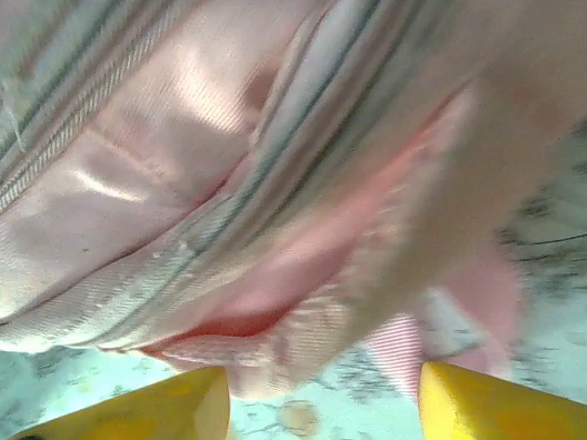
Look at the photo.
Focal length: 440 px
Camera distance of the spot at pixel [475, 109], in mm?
101 millimetres.
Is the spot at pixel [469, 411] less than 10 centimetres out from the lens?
Yes.
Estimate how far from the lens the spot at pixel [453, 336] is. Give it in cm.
16.0 centimetres.
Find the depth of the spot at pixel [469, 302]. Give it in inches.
6.2 inches.
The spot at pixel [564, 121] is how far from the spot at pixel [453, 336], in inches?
3.3 inches.
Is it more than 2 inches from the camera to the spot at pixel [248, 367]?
Yes.
